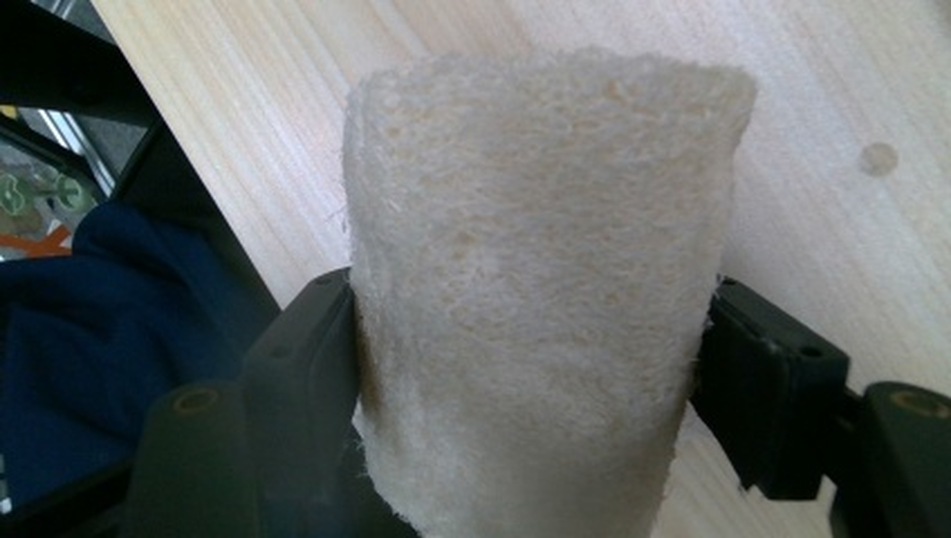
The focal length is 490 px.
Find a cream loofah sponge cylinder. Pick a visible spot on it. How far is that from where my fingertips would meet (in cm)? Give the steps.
Where the fingertips would meet: at (513, 297), depth ~ 11.2 cm
Cream loofah sponge cylinder: at (537, 167), depth ~ 6.0 cm
Forward = object depth - fingertip depth = 6.0 - 11.2 = -5.2 cm
Right of the fingertips ~ -0.1 cm
Down from the fingertips ~ -1.9 cm
Total distance = sqrt(forward**2 + right**2 + down**2) = sqrt((-5.2)**2 + (-0.1)**2 + (-1.9)**2) = 5.5 cm
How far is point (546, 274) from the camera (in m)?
0.065
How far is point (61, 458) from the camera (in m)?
0.218
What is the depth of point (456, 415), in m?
0.074
